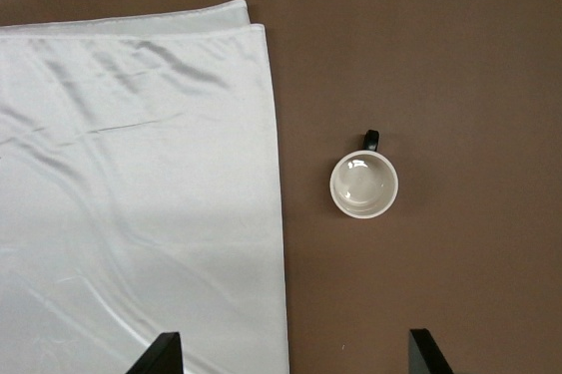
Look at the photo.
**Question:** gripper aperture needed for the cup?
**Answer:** ~10.2cm

